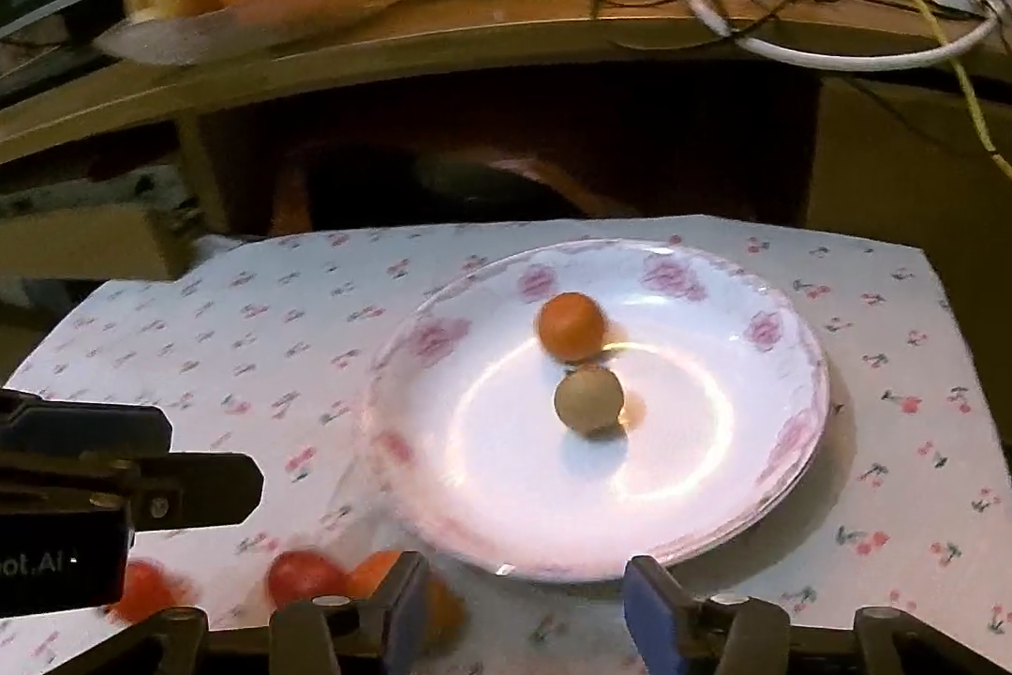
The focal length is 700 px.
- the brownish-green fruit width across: 27 millimetres
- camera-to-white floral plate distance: 241 millimetres
